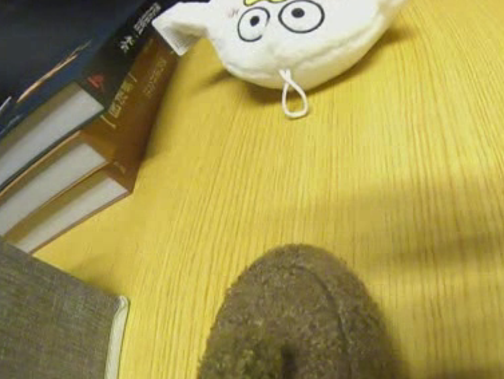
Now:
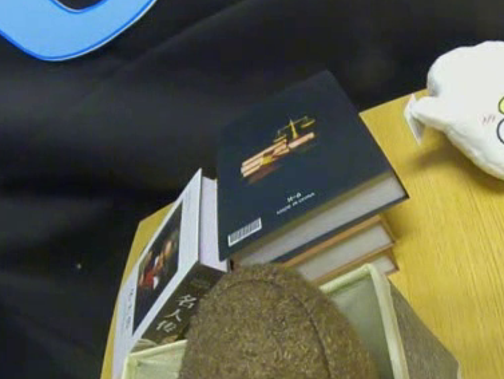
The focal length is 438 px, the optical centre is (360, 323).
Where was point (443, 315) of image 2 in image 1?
[136, 251]
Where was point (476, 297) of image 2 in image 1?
[175, 229]
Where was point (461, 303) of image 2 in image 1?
[160, 235]
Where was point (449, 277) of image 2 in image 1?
[164, 203]
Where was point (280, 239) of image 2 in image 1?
[0, 160]
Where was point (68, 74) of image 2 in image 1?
out of view
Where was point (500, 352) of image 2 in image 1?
[168, 300]
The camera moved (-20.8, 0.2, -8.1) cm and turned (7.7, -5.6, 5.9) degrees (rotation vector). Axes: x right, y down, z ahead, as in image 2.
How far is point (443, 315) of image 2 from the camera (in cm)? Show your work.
In image 1: (136, 251)
Lens distortion: too large to triangulate
Depth by eye ≈ 38.5 cm
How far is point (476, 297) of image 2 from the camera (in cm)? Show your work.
In image 1: (175, 229)
Lens distortion: too large to triangulate
Depth by eye ≈ 37.8 cm
